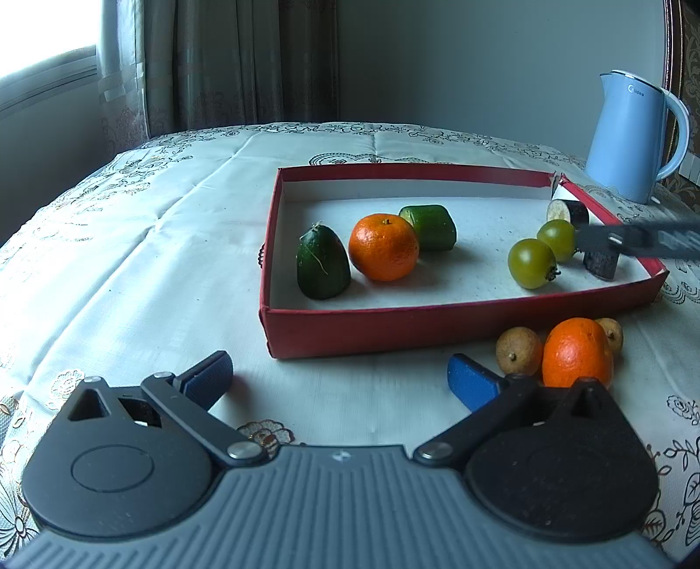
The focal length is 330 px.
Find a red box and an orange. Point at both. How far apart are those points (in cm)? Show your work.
Red box: pixel (455, 285), depth ≈ 20.1 cm
Orange: pixel (383, 247), depth ≈ 18.4 cm
Gap in the image plane ≈ 5.4 cm
Depth gap = 20.1 − 18.4 = 1.7 cm
Straight-line distance = √(gap in the image plane² + depth gap²) = √(5.4² + 1.7²) = 5.7 cm
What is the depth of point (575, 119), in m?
0.805
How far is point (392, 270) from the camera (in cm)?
19.0
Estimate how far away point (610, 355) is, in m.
0.112
